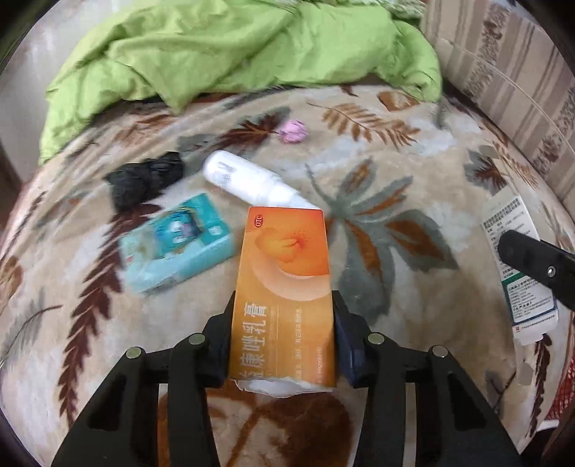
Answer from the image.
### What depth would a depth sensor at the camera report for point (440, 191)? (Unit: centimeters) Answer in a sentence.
Its depth is about 18.4 centimetres.

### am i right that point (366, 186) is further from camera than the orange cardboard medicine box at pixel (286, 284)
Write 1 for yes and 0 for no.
1

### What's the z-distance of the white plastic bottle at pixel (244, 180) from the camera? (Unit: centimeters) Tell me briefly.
Looks like 15.9 centimetres.

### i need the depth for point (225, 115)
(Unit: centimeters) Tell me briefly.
About 27.6 centimetres.

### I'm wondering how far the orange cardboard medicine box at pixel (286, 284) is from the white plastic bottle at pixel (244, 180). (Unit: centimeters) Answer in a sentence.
The distance is about 9.1 centimetres.

